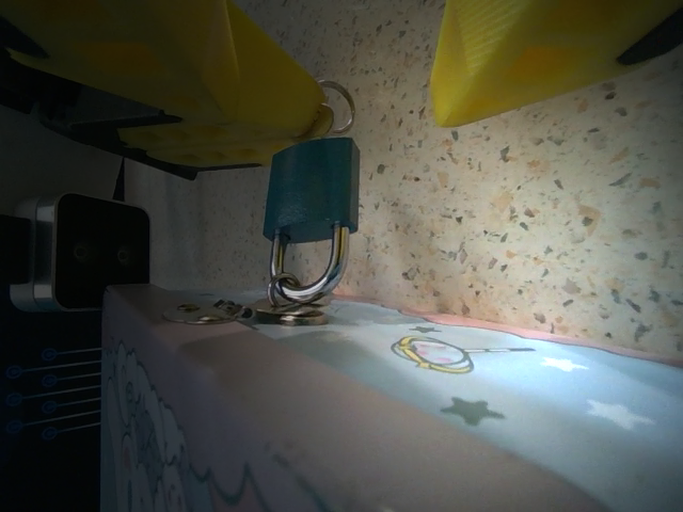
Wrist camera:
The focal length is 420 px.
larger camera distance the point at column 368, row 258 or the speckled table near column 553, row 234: The point at column 368, row 258
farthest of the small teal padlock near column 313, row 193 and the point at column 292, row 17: The point at column 292, row 17
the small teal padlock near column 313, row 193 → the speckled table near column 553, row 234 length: 56 mm
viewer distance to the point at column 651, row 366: 70 mm
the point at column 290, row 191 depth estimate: 105 mm
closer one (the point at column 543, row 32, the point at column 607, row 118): The point at column 543, row 32
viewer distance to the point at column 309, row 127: 119 mm
